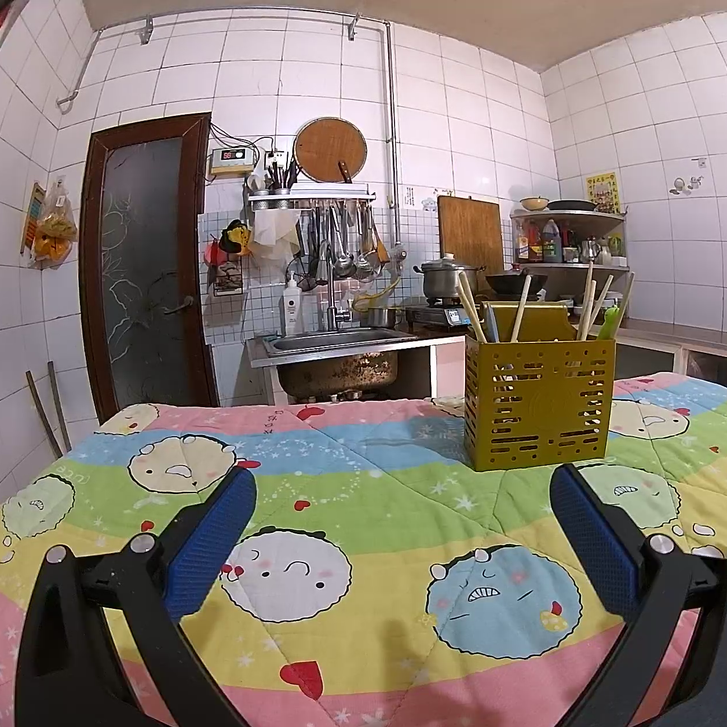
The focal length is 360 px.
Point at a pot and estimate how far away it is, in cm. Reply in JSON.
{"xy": [441, 273], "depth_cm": 146.4}
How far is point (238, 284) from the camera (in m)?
1.287
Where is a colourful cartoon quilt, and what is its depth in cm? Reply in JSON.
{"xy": [399, 597], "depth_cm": 18.8}
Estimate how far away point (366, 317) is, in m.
1.683
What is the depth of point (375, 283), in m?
1.688
